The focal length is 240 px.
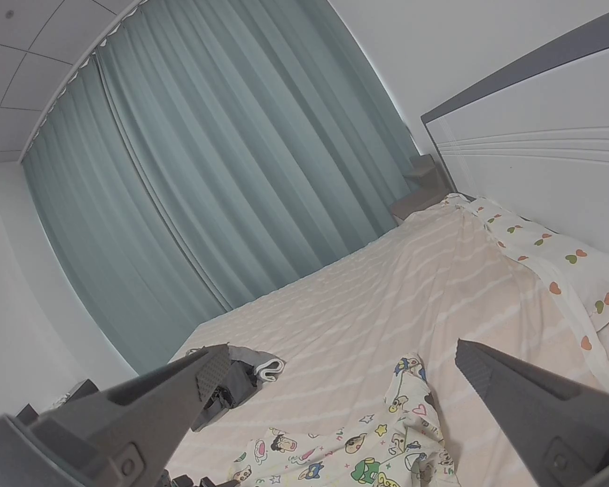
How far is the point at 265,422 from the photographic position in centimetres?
56.1

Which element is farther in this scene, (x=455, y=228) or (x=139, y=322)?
(x=139, y=322)

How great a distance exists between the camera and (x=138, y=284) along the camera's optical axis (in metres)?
1.910

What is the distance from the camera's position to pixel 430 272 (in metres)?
0.572

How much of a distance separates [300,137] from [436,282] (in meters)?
1.237

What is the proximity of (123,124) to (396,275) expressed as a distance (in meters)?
2.101

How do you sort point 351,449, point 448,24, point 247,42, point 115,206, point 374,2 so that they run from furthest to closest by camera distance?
point 115,206 > point 247,42 > point 374,2 > point 448,24 > point 351,449

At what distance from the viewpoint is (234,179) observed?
1.556 m

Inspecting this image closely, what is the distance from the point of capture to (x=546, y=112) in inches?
10.78

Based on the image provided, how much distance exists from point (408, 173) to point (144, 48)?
7.126 ft

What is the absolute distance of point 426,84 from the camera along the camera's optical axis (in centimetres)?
75.5

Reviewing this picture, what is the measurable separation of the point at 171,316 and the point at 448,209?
221.6cm

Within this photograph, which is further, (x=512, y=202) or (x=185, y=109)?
(x=185, y=109)

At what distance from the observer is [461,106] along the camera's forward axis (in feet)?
1.923

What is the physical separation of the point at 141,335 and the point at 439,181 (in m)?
2.803

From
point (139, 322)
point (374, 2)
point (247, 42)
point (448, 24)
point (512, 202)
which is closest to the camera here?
point (448, 24)

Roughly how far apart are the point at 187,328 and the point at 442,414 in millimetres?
2134

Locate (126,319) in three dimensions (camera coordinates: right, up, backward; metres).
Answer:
(-1.725, -0.741, -2.055)

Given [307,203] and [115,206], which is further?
[115,206]

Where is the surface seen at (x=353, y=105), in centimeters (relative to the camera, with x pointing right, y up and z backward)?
(29.1, 86.4, -136.5)

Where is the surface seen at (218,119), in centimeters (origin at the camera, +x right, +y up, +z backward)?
(-58.5, 80.0, -145.0)

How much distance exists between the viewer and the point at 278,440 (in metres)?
0.466

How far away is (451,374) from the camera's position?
33.6 centimetres
